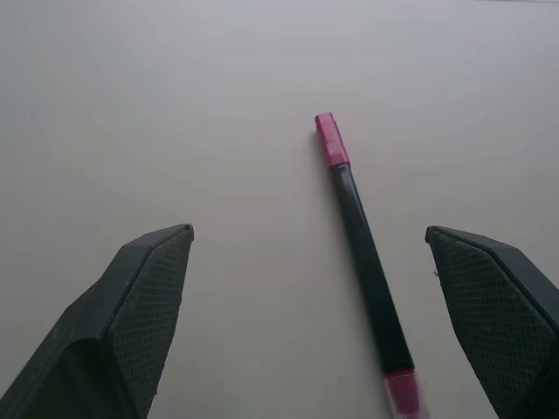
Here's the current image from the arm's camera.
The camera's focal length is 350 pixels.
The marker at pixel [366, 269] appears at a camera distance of 14 cm.
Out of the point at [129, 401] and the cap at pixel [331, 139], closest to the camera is the point at [129, 401].
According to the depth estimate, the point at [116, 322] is 6 cm from the camera.
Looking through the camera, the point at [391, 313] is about 13 cm away.
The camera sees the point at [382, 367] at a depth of 13 cm.
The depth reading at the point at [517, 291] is 6 cm.
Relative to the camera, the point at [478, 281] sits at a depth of 8 cm.
